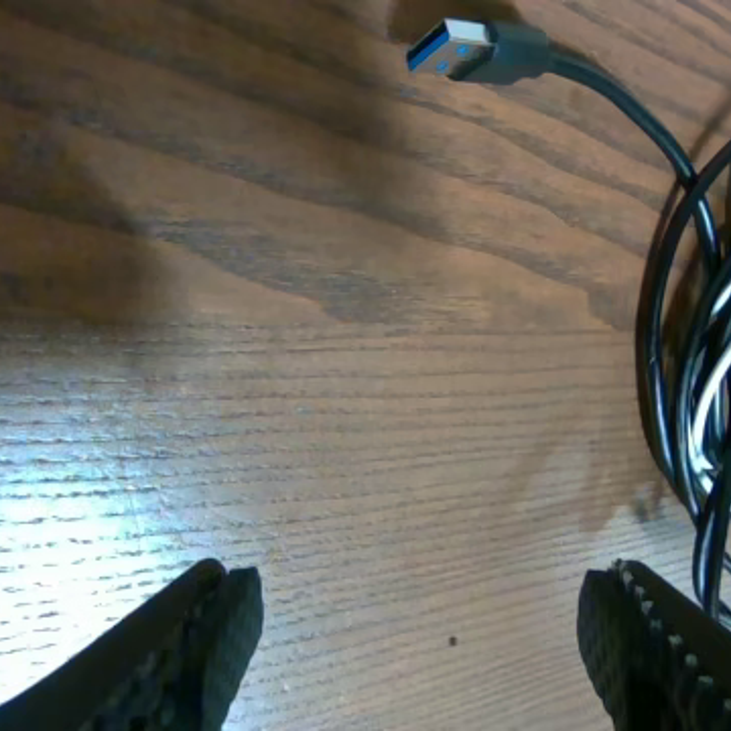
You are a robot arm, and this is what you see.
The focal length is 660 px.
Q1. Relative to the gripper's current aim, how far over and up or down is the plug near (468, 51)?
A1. 1.0 centimetres right and 7.1 centimetres up should do it.

